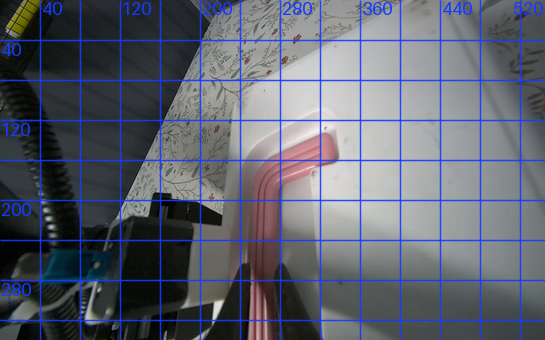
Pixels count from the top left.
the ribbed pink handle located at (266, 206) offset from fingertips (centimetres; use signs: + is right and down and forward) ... [+0.3, -2.1, +2.4]
